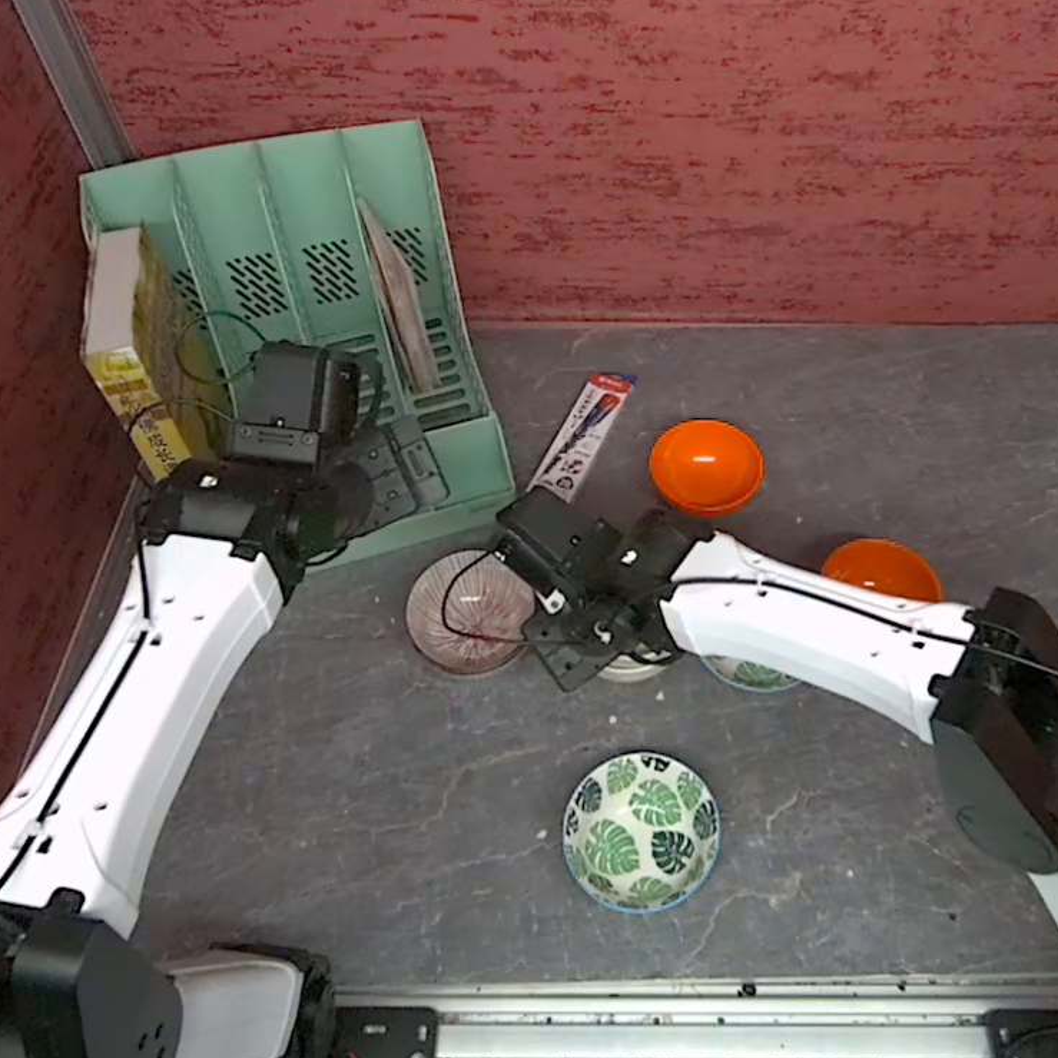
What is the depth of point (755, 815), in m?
0.873
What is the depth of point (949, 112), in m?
1.045
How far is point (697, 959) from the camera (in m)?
0.804
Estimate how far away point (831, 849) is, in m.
0.859
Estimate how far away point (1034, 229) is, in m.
1.166
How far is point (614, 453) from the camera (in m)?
1.116
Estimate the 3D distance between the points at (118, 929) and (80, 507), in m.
0.716
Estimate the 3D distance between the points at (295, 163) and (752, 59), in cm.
46.6
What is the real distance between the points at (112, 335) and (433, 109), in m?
0.382
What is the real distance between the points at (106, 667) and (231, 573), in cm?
6.8
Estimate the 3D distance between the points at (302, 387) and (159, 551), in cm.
12.4
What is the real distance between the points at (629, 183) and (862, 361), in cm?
34.1
